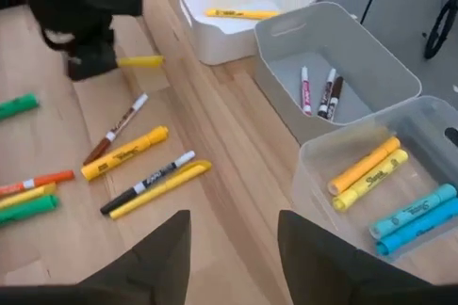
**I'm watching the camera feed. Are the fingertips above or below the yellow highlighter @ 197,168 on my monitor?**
Below

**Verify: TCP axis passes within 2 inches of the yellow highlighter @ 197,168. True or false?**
False

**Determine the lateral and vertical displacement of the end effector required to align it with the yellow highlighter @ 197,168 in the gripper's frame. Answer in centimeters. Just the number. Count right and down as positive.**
-2.5, 7.6

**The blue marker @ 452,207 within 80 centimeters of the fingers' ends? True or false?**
True

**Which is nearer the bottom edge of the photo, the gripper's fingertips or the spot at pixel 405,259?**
The spot at pixel 405,259

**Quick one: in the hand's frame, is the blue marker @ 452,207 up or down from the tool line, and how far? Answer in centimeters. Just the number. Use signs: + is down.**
10.5

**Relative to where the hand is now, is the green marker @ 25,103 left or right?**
left

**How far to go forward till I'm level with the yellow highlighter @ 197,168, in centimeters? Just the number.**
26.8

